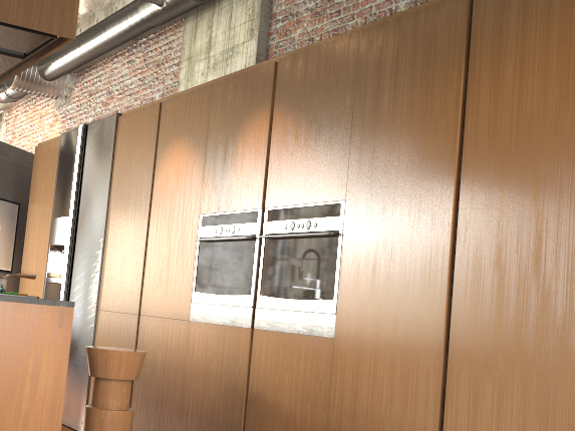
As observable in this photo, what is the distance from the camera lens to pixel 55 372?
4017mm

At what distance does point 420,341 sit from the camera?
4.50 meters

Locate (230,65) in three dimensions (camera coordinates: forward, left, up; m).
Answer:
(8.23, 0.53, 1.39)

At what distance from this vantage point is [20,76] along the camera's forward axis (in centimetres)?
1181

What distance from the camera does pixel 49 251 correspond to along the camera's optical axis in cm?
924

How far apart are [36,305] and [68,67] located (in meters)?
7.78

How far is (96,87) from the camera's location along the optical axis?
11340 millimetres

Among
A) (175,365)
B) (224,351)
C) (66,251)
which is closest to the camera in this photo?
(224,351)

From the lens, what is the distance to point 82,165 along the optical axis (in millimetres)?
8782

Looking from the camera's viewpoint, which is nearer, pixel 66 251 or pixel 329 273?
pixel 329 273

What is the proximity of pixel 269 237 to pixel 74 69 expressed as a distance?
23.1 ft

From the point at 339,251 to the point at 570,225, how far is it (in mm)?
1578

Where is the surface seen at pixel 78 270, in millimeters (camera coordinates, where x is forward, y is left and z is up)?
(8496, 2023, -530)

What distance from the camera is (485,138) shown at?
4337 millimetres

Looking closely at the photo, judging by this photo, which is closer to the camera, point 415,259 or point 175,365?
point 415,259

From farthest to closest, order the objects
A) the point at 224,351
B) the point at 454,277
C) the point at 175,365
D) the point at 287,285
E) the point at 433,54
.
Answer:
the point at 175,365 → the point at 224,351 → the point at 287,285 → the point at 433,54 → the point at 454,277

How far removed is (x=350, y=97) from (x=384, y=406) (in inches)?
70.8

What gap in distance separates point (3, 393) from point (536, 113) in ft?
8.85

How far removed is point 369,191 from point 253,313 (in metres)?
1.36

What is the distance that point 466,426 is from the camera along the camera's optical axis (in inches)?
165

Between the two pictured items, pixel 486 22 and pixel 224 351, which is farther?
pixel 224 351

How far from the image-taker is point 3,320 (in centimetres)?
389

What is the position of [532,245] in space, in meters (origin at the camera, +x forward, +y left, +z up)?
(4.01, -1.08, -0.13)
